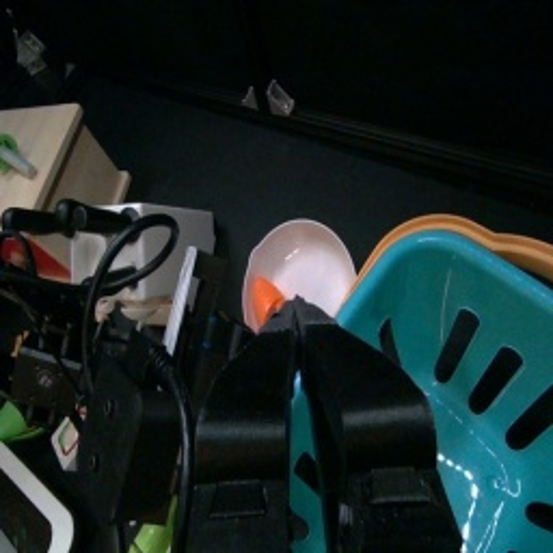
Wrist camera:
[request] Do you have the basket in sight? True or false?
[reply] True.
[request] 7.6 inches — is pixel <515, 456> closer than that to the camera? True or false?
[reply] False.
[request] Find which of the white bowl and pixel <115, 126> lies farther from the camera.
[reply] Pixel <115, 126>.
